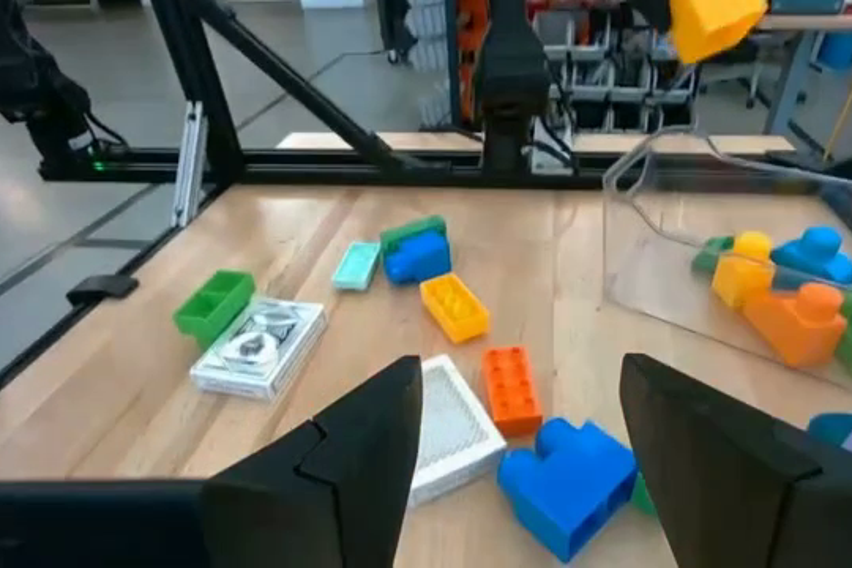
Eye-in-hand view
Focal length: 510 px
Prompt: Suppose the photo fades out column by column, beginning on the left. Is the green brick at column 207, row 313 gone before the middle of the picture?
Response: yes

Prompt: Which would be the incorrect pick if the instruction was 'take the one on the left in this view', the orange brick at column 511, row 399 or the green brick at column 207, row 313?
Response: the orange brick

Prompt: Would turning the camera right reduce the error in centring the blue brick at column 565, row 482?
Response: yes

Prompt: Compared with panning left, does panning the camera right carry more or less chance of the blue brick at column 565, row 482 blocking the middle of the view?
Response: more

